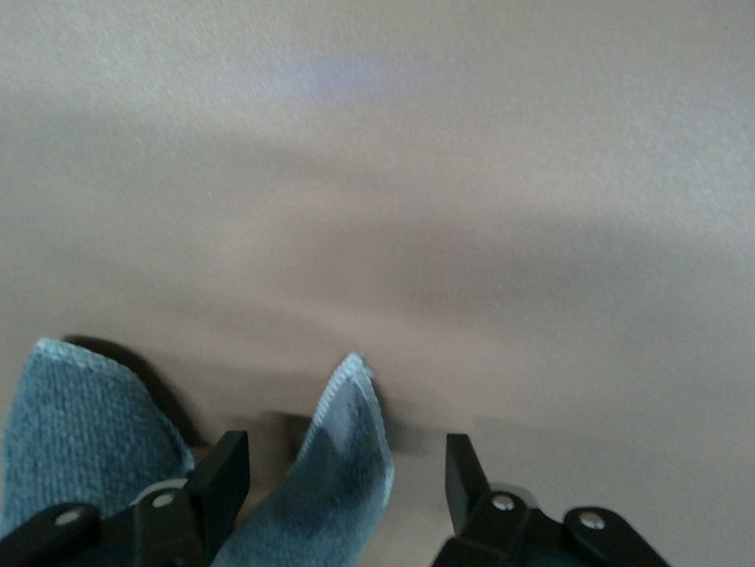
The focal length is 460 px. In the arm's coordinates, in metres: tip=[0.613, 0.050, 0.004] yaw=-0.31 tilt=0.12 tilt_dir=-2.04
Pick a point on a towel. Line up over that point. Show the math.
Towel: at (350, 444)
Going straight down, the gripper lands at: (350, 451)
Offset right in the picture ≈ 0.001 m
Offset up in the picture ≈ 0.007 m
Picture right, in the arm's axes = (cos(yaw), sin(yaw)) = (cos(-0.31), sin(-0.31)) = (0.952, -0.305)
Picture up, in the arm's axes = (-sin(yaw), cos(yaw)) = (0.305, 0.952)
Move = offset right × picture right + offset up × picture up = 0.001 × (0.952, -0.305) + 0.007 × (0.305, 0.952) = (0.003, 0.006) m
Goal = tip + move = (0.613, 0.050) + (0.003, 0.006) = (0.616, 0.056) m
Length of the move = √(0.003² + 0.006²) = 0.007 m
Lined up before the move (within 0.02 m)? 0.007 < 0.02, so yes
